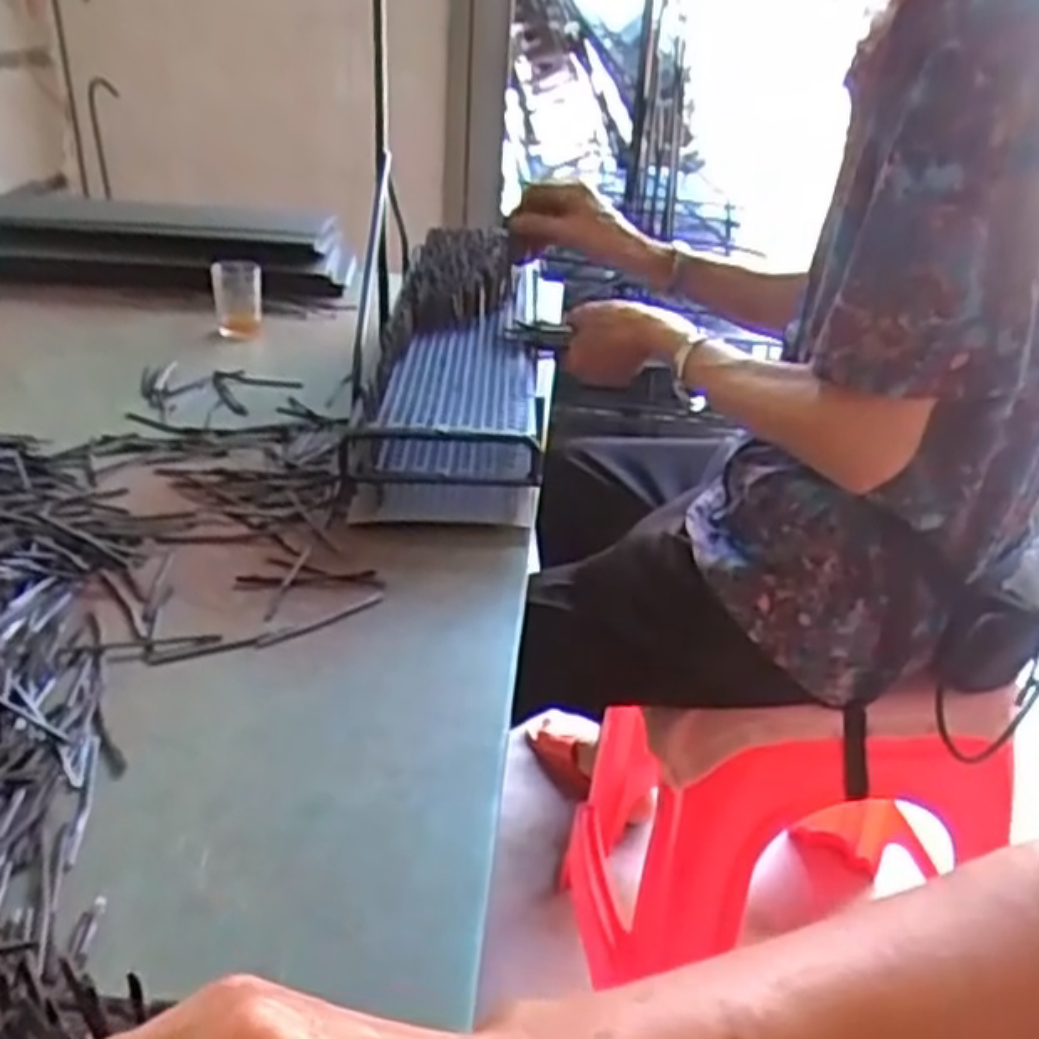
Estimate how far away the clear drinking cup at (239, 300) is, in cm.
125.4
